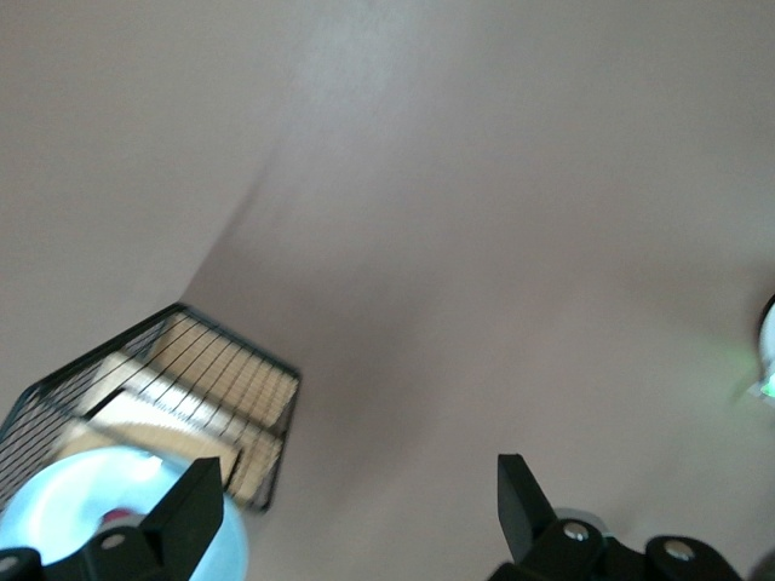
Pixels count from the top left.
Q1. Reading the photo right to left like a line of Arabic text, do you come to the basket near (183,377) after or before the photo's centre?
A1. after

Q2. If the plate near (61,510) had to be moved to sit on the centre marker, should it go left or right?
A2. right

